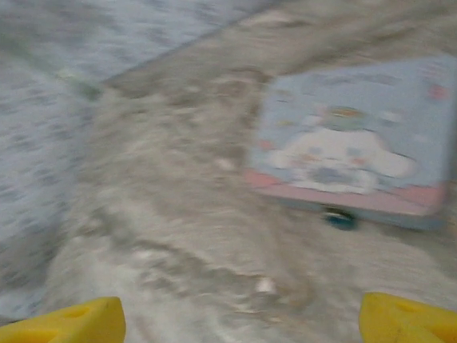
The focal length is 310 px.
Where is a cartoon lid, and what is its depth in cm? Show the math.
Pixel: (360, 136)
Opposite edges: (262, 113), (453, 138)
Span in the image = √((453 − 262)² + (138 − 113)²) = 193 px
Physical span ≈ 17.3 cm
Distance from the camera = focal length × physical span / span in the image = 310 × 17.3 / 193 = 27.8 cm
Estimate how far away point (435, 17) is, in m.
0.329
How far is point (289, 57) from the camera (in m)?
0.432
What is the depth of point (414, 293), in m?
0.270
